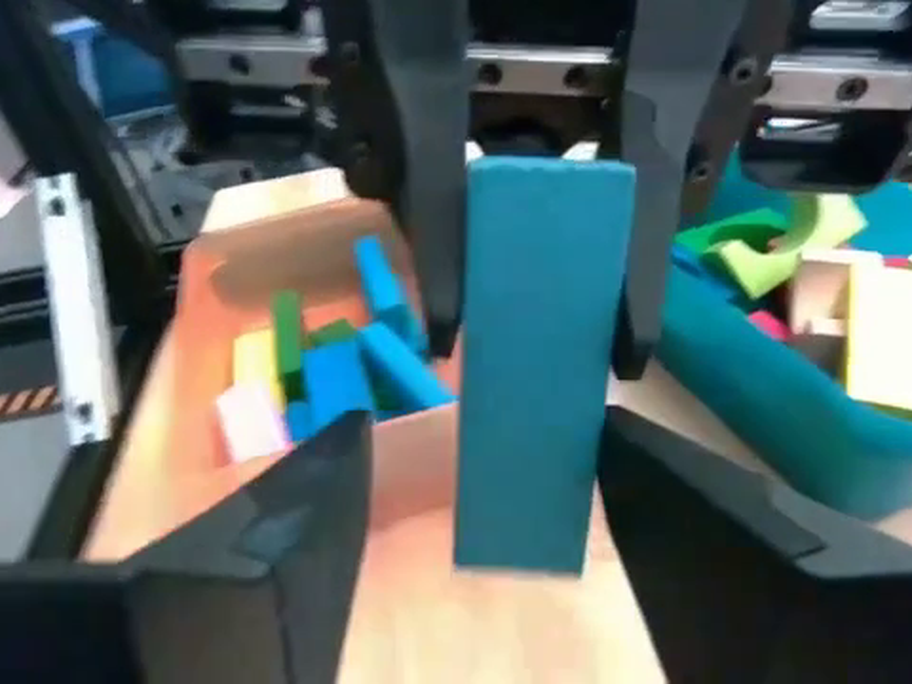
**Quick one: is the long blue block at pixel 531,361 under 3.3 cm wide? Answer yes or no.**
Yes.

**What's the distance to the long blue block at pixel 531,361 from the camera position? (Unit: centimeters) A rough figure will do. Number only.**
10

